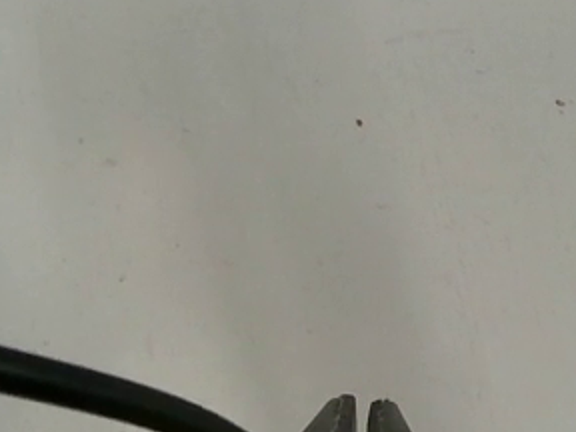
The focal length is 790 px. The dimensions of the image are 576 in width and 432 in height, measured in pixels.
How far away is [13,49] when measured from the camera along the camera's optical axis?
460 mm

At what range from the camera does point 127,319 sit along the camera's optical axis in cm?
40.2

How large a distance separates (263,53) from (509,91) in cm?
16.1

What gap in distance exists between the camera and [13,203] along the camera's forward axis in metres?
0.419

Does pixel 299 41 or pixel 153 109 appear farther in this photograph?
pixel 299 41

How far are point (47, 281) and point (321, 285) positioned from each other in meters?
0.138

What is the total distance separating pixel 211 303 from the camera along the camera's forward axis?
41.3 cm

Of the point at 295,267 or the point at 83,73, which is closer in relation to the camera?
the point at 295,267

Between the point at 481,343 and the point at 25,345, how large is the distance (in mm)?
238

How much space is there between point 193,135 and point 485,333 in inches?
7.78

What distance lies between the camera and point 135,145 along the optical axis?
44.7 cm

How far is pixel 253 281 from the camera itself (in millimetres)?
423

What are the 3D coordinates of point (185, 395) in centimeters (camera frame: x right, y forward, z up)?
(-5.1, 38.9, -8.9)

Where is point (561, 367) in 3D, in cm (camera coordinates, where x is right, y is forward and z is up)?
(15.8, 43.2, -8.6)

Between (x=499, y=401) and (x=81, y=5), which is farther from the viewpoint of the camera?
(x=81, y=5)

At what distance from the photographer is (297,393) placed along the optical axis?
0.399 metres

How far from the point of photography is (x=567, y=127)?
0.513 m
